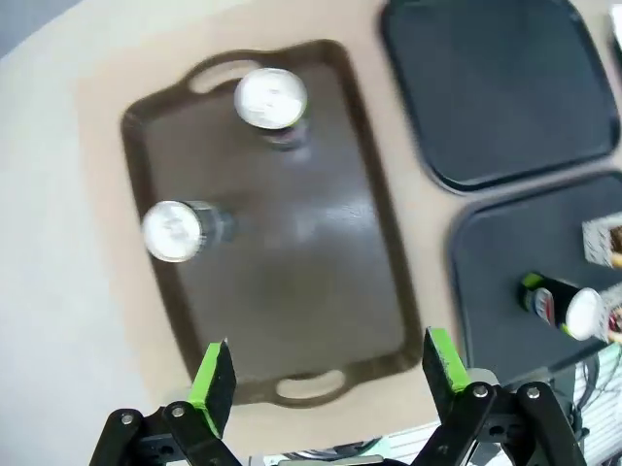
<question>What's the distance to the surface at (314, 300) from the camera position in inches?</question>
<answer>About 15.9 inches</answer>
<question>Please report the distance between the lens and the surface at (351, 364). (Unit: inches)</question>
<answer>About 16.1 inches</answer>
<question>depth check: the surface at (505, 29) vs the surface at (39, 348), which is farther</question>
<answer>The surface at (39, 348)</answer>
